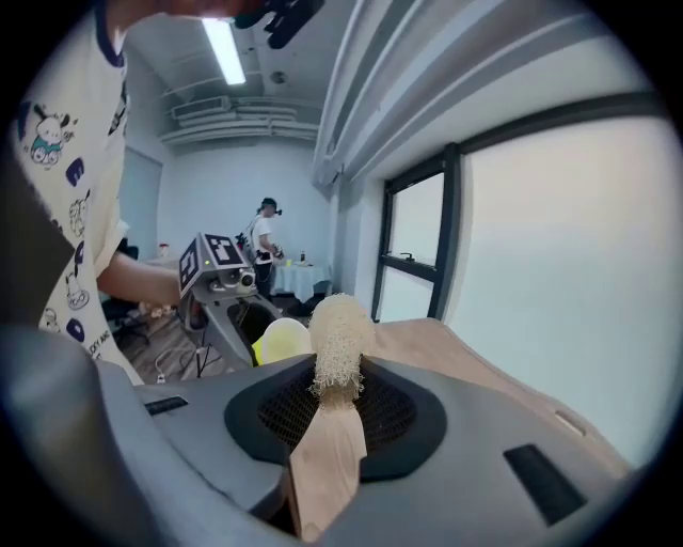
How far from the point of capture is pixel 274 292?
1.876m

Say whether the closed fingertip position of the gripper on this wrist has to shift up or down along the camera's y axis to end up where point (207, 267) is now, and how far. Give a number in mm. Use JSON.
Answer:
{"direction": "up", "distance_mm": 58}

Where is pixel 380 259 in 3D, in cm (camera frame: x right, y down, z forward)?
(41.9, -13.8, 174.2)

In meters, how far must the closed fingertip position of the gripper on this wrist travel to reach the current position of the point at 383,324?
0.593

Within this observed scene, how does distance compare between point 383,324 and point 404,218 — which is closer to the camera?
point 383,324

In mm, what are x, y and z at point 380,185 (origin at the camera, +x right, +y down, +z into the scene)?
(409, -928, 1588)

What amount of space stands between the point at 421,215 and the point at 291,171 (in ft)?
6.659

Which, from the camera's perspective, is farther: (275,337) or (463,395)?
(275,337)

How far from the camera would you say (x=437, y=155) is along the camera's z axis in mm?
885

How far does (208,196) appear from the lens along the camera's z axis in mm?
1947

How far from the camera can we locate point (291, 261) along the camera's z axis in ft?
6.608

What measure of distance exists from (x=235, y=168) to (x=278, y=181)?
2.457 ft

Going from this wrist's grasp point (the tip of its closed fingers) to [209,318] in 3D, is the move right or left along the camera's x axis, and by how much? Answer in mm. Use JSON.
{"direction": "left", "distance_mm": 136}

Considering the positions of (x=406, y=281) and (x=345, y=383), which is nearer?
(x=345, y=383)

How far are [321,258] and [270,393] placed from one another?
2.437 m

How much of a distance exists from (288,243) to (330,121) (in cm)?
172.7

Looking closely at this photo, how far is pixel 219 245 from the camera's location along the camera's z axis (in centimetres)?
18.9

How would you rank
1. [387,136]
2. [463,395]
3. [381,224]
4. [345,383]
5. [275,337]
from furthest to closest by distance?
[381,224]
[387,136]
[275,337]
[345,383]
[463,395]

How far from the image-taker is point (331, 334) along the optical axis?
0.099m

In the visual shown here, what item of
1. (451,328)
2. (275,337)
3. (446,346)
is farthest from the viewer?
(451,328)

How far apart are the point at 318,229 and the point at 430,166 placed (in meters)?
1.757

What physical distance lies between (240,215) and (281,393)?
8.892 ft

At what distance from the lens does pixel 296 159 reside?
2146mm

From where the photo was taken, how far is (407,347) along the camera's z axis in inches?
19.34

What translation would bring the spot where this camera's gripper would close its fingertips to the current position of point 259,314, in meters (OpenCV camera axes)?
(-0.115, 0.011, 0.113)

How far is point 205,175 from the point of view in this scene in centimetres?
186.9

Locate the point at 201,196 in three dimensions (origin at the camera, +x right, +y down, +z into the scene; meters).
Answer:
(-2.224, -1.191, 1.913)
